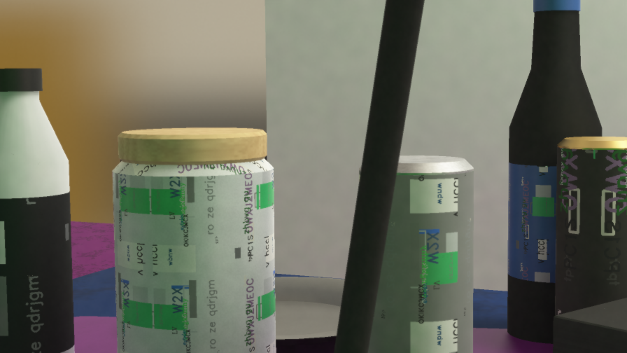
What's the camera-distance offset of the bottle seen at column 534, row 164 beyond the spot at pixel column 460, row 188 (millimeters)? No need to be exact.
199 mm.
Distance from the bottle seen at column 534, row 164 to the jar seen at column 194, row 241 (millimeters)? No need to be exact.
256 mm.
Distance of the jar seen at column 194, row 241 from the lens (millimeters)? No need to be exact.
502 mm.
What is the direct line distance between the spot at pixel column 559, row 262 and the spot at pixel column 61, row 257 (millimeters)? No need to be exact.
297 mm.
